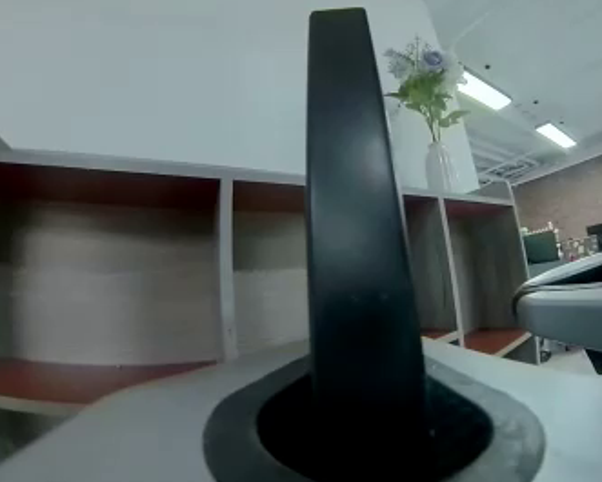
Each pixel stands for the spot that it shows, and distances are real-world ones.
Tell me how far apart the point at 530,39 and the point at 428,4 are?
1.26 m

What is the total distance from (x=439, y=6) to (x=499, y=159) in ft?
11.98

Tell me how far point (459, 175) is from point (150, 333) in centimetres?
76.3

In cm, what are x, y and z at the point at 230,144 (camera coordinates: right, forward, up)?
(-12.8, 46.4, 16.4)

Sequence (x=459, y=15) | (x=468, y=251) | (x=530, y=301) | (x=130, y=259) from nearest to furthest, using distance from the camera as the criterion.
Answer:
(x=530, y=301), (x=130, y=259), (x=468, y=251), (x=459, y=15)

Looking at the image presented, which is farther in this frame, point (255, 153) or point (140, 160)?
point (255, 153)

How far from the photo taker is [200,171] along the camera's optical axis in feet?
0.95

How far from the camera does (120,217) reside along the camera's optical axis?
1.216 ft

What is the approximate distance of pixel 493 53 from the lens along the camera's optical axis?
6.544 ft

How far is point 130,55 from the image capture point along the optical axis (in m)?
0.41

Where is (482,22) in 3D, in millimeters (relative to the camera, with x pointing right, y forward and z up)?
(1594, 1654, 1999)

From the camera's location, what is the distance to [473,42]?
191.3 centimetres

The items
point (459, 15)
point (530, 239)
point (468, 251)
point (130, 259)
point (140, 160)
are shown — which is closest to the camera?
point (140, 160)

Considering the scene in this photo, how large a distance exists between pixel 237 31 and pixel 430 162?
51.5cm

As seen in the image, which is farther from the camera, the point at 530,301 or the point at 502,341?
the point at 502,341

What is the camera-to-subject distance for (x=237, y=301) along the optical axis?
0.42 meters

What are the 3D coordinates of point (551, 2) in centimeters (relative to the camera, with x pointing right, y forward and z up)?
(212.9, 119.8, 208.8)

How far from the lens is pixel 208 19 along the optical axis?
47.6cm

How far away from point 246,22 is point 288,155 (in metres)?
0.34

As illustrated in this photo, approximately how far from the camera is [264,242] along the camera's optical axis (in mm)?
450

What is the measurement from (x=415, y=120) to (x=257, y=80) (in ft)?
1.38

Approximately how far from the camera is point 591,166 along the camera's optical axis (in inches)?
129.84
